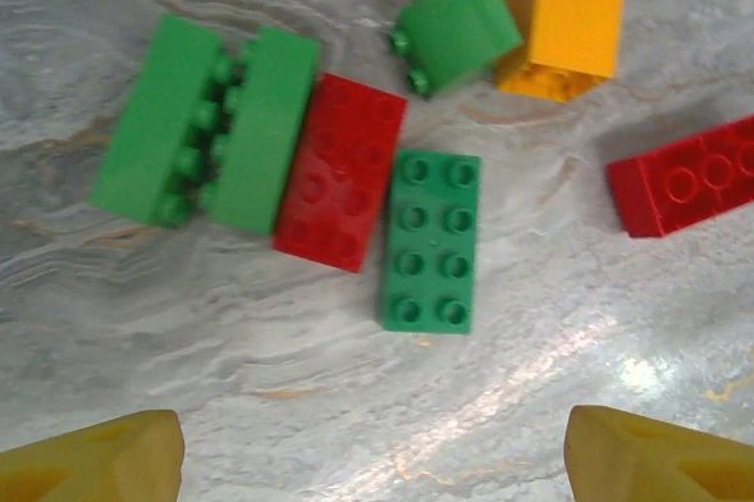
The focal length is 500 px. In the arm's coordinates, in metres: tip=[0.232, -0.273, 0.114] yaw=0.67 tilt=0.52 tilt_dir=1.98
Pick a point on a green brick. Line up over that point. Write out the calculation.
Green brick: pixel (428, 288)
Going straight down, the gripper lands at: (334, 354)
Gap right in the image ≈ 0.031 m
Gap up in the image ≈ 0.025 m
Image right, in the arm's axes = (cos(yaw), sin(yaw)) = (cos(0.67), sin(0.67)) = (0.784, 0.621)
Image up, in the arm's axes = (-sin(yaw), cos(yaw)) = (-0.621, 0.784)
Move = gap right × image right + gap up × image up = 0.031 × (0.784, 0.621) + 0.025 × (-0.621, 0.784) = (0.009, 0.039) m
Goal = tip + move = (0.232, -0.273) + (0.009, 0.039) = (0.241, -0.234) m
Length of the move = √(0.009² + 0.039²) = 0.040 m
Lined up before moving (within 0.02 m)? 0.040 ≥ 0.02, so no
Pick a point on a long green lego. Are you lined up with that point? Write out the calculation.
Long green lego: pixel (269, 106)
Going straight down, the gripper lands at: (334, 354)
Gap right in the image ≈ -0.023 m
Gap up in the image ≈ 0.082 m
Image right, in the arm's axes = (cos(yaw), sin(yaw)) = (cos(0.67), sin(0.67)) = (0.784, 0.621)
Image up, in the arm's axes = (-sin(yaw), cos(yaw)) = (-0.621, 0.784)
Move = gap right × image right + gap up × image up = -0.023 × (0.784, 0.621) + 0.082 × (-0.621, 0.784) = (-0.069, 0.050) m
Goal = tip + move = (0.232, -0.273) + (-0.069, 0.050) = (0.163, -0.223) m
Length of the move = √((-0.069)² + 0.050²) = 0.085 m
Lined up (within 0.02 m)? 0.085 ≥ 0.02, so no
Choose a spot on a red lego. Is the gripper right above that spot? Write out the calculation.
Red lego: pixel (342, 167)
Going straight down, the gripper lands at: (334, 354)
Gap right in the image ≈ 0.001 m
Gap up in the image ≈ 0.067 m
Image right, in the arm's axes = (cos(yaw), sin(yaw)) = (cos(0.67), sin(0.67)) = (0.784, 0.621)
Image up, in the arm's axes = (-sin(yaw), cos(yaw)) = (-0.621, 0.784)
Move = gap right × image right + gap up × image up = 0.001 × (0.784, 0.621) + 0.067 × (-0.621, 0.784) = (-0.041, 0.053) m
Goal = tip + move = (0.232, -0.273) + (-0.041, 0.053) = (0.191, -0.220) m
Length of the move = √((-0.041)² + 0.053²) = 0.067 m
Lined up (within 0.02 m)? 0.067 ≥ 0.02, so no
